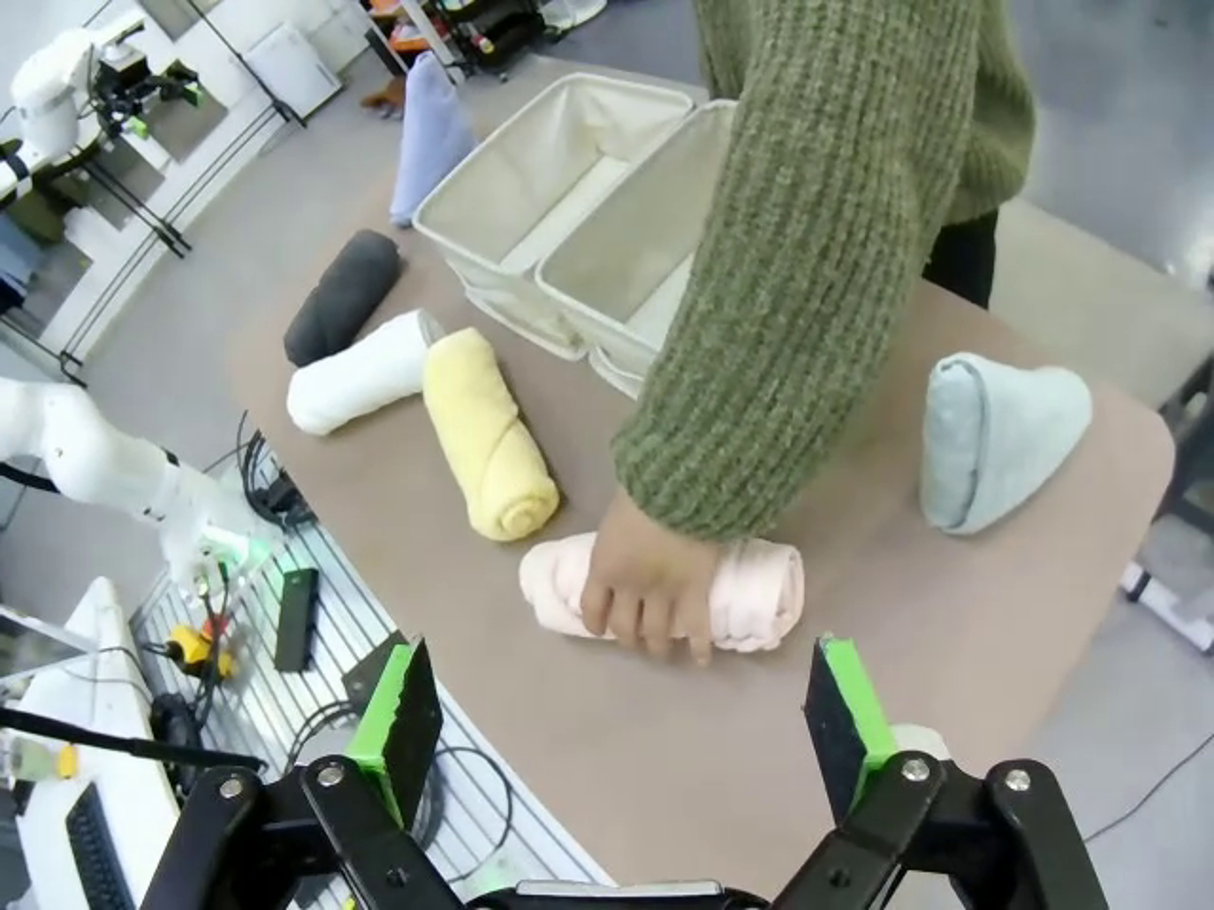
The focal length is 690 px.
**Question:** Give me the width of the pale yellow towel at pixel [496, 459], please. Answer in centimeters. Number only.
**Answer:** 8

**Question:** If you stretched a string from the pale yellow towel at pixel [496, 459] straight to the pink roll at pixel [755, 601], how long would it be? Answer in centimeters. Number only.
**Answer:** 27

